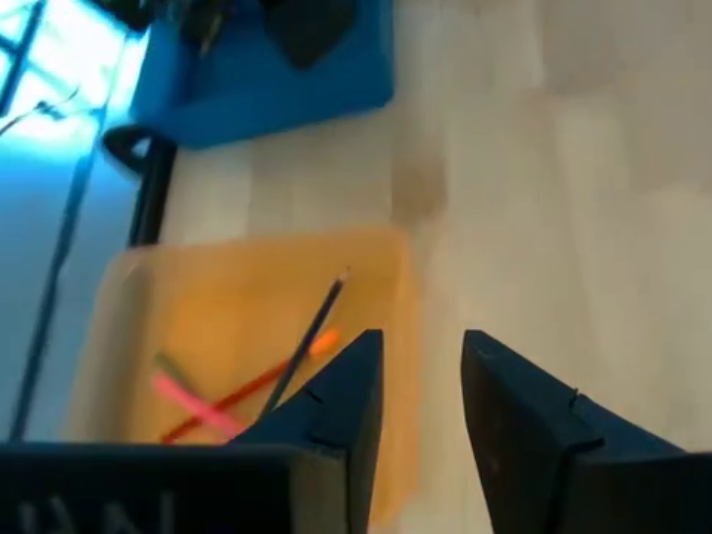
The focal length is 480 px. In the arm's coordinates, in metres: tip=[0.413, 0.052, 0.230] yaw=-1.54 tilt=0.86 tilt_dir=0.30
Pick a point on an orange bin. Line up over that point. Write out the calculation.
Orange bin: pixel (169, 321)
Where the gripper would land: (505, 457)
Offset right in the picture ≈ -0.281 m
Offset up in the picture ≈ 0.123 m
Picture right, in the arm's axes = (cos(yaw), sin(yaw)) = (cos(-1.54), sin(-1.54)) = (0.031, -1.000)
Picture up, in the arm's axes = (-sin(yaw), cos(yaw)) = (1.000, 0.031)
Move = offset right × picture right + offset up × picture up = -0.281 × (0.031, -1.000) + 0.123 × (1.000, 0.031) = (0.114, 0.285) m
Goal = tip + move = (0.413, 0.052) + (0.114, 0.285) = (0.527, 0.337) m
Length of the move = √(0.114² + 0.285²) = 0.307 m
Lined up before moving (within 0.02 m)? 0.307 ≥ 0.02, so no
